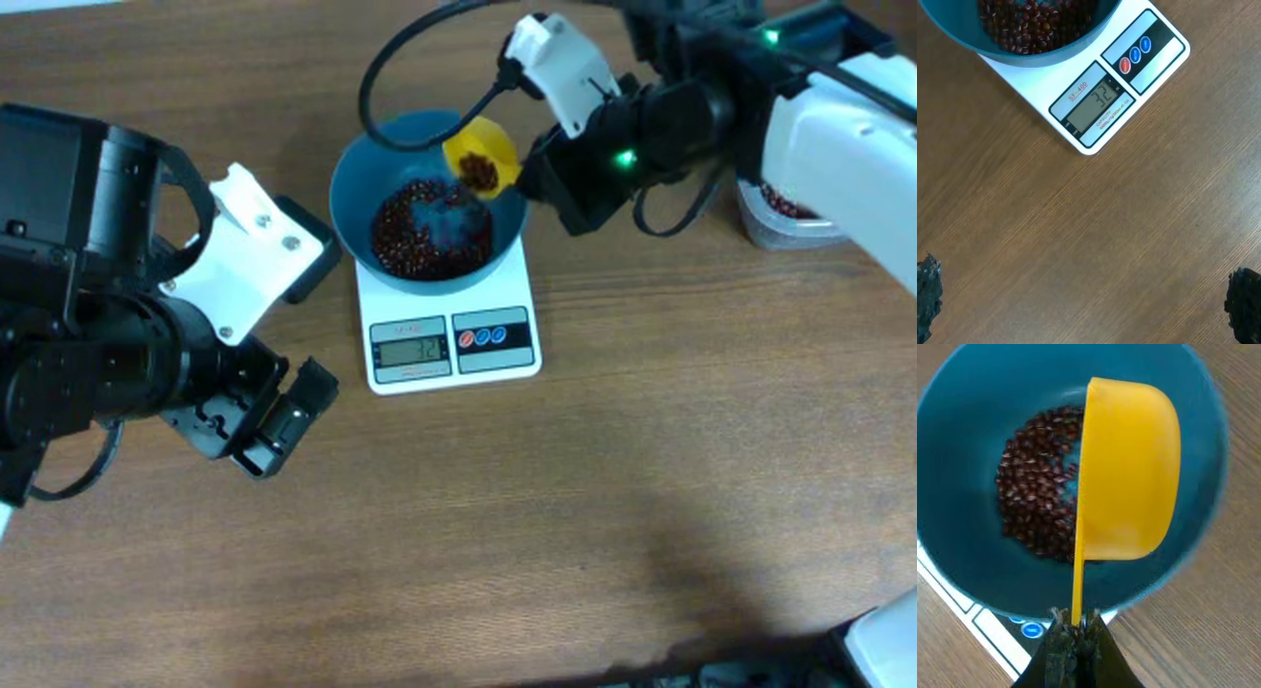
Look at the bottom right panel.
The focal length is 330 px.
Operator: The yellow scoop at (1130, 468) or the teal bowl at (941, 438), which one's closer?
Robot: the yellow scoop
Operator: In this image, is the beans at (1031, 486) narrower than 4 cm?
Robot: no
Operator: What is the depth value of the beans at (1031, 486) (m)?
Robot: around 0.224 m
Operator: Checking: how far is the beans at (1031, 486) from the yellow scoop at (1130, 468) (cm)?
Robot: around 13.5 cm
